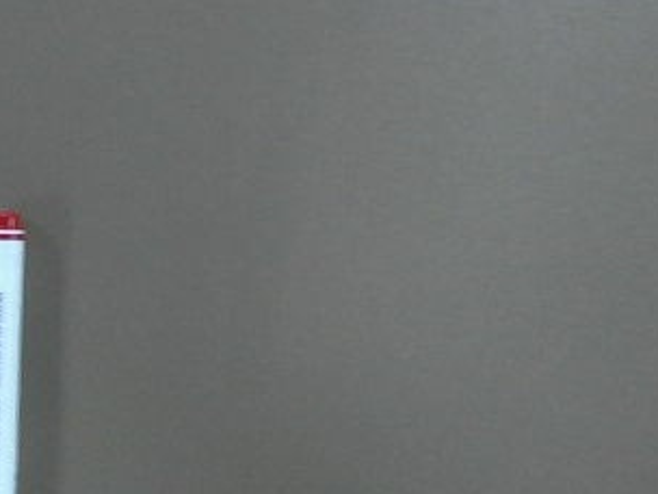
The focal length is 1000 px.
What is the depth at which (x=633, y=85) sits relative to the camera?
320 mm

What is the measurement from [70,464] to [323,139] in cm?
12.7

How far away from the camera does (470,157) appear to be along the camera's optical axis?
317 mm

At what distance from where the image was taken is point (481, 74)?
31.8cm

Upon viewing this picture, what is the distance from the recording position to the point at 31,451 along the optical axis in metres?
0.31

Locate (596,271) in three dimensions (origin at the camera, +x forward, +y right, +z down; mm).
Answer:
(319, 81, 7)

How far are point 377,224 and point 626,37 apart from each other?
9.8 cm

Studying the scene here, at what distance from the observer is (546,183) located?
0.32 meters

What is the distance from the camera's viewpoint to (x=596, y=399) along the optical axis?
0.32 m

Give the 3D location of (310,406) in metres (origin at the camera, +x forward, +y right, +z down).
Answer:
(0.312, -0.006, 0.048)

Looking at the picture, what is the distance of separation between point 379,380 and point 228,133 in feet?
0.29

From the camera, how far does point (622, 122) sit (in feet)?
1.05

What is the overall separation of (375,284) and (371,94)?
0.06 meters

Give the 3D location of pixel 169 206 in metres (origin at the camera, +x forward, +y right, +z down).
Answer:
(0.311, -0.050, -0.012)

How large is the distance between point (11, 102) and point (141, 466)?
121 mm

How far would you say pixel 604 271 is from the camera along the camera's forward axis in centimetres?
31.9

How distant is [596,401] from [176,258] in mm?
134

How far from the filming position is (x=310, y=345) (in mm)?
313
